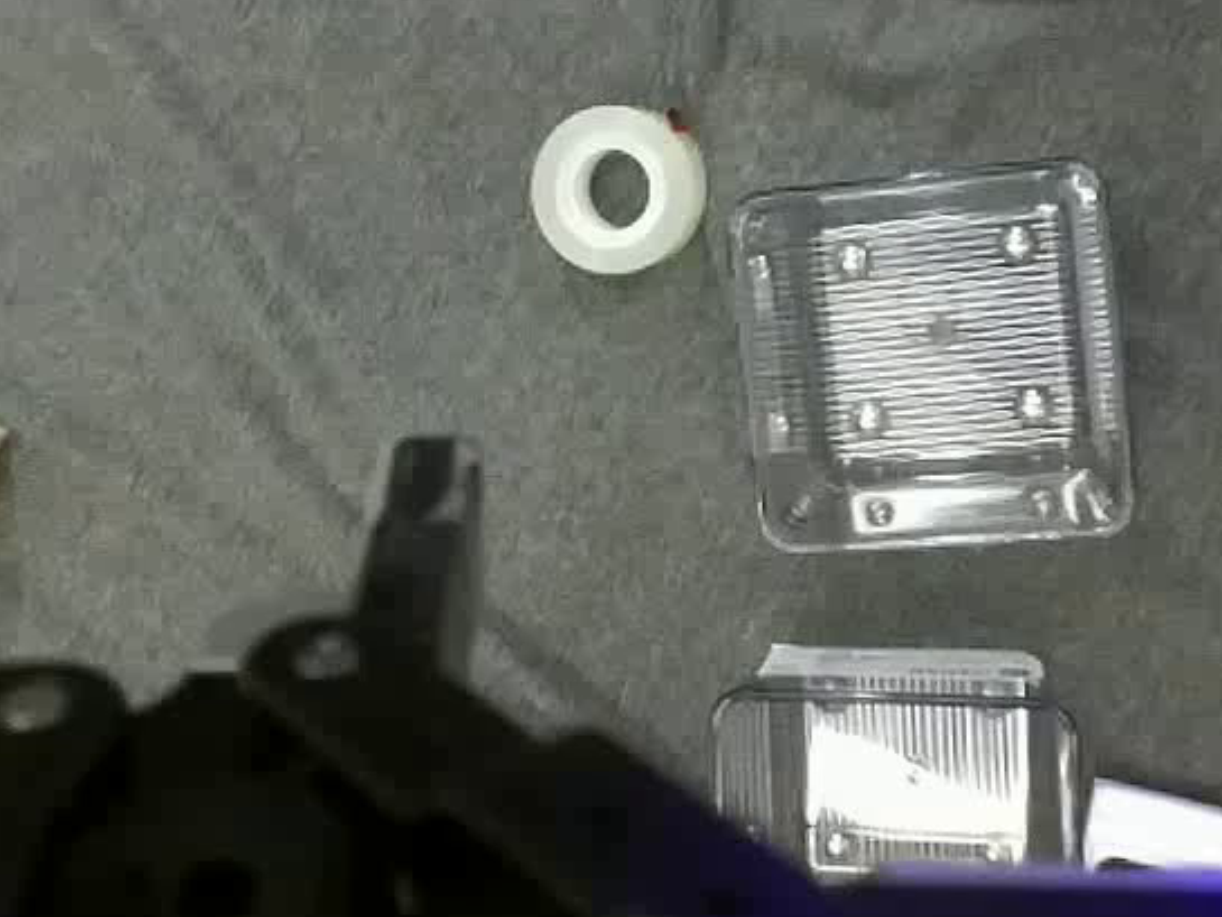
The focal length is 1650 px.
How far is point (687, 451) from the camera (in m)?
0.54
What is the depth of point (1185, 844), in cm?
51.1
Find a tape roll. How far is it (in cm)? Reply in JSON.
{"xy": [613, 128], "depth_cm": 52.2}
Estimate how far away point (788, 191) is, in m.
0.52
